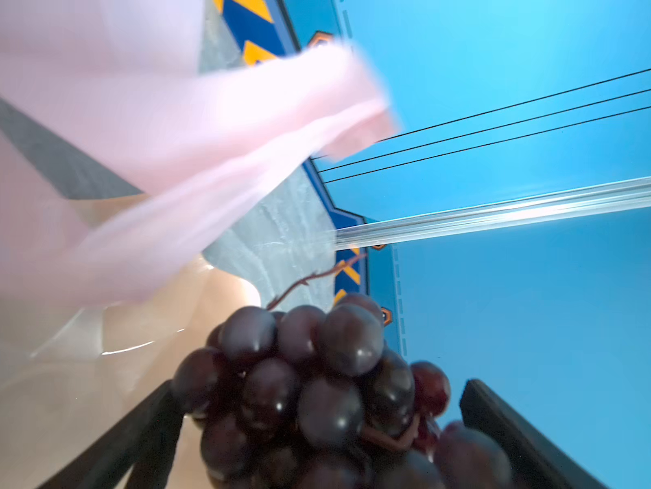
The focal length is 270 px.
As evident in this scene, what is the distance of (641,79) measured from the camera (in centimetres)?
42.1

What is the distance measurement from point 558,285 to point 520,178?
0.742 ft

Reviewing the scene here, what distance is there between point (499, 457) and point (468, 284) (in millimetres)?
641

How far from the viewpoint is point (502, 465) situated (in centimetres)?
6.8

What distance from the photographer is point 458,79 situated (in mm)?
438

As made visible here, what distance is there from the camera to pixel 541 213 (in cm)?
63.4

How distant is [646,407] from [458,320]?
29.4cm

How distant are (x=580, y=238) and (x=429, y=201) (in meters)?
0.324

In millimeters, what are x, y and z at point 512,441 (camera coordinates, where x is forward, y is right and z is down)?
(73, 49, 48)

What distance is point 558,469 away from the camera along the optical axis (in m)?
0.061

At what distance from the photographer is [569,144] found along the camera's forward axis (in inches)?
20.53

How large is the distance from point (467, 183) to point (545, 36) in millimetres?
277

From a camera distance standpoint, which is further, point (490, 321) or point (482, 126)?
point (490, 321)

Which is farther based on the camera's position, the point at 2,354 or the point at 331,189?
the point at 331,189

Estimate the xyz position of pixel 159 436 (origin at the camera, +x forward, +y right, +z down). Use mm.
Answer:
(81, -48, 52)

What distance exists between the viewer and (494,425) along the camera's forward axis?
0.080m

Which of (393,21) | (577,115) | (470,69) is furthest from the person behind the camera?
(577,115)

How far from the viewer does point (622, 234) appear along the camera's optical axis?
578 millimetres

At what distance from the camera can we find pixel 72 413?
16.1 centimetres

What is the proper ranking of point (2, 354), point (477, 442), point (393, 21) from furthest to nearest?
point (393, 21)
point (2, 354)
point (477, 442)

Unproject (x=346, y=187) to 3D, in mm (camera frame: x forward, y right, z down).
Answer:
(656, 49, -129)

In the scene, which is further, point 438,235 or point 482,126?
point 438,235

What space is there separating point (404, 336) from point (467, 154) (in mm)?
394
